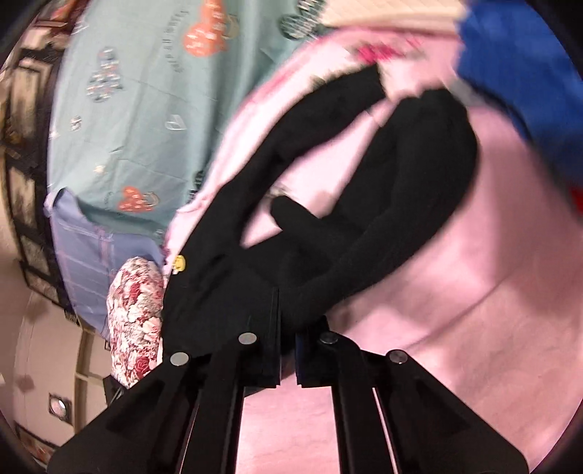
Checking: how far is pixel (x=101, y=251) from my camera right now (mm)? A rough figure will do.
740 mm

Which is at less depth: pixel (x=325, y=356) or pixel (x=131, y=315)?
pixel (x=325, y=356)

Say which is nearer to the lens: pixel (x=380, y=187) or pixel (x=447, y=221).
pixel (x=447, y=221)

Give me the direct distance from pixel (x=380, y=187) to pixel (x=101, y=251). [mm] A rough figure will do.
1075 mm

